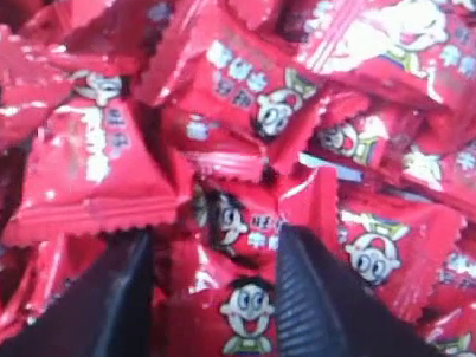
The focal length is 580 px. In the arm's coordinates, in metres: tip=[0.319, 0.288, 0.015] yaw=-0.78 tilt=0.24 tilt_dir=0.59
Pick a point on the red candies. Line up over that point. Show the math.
Red candies: at (245, 90)
Where the gripper would land: (217, 267)
Offset right in the image: about 0.005 m
Offset up in the image: about 0.036 m
Image right, in the arm's axes = (cos(yaw), sin(yaw)) = (cos(-0.78), sin(-0.78)) = (0.711, -0.703)
Image up, in the arm's axes = (-sin(yaw), cos(yaw)) = (0.703, 0.711)
Move = offset right * image right + offset up * image up = 0.005 * (0.711, -0.703) + 0.036 * (0.703, 0.711) = (0.029, 0.022) m
Goal = tip + move = (0.319, 0.288) + (0.029, 0.022) = (0.348, 0.310) m
Length of the move = sqrt(0.029^2 + 0.022^2) = 0.036 m
Already lined up (within 0.02 m)? 0.036 >= 0.02, so no
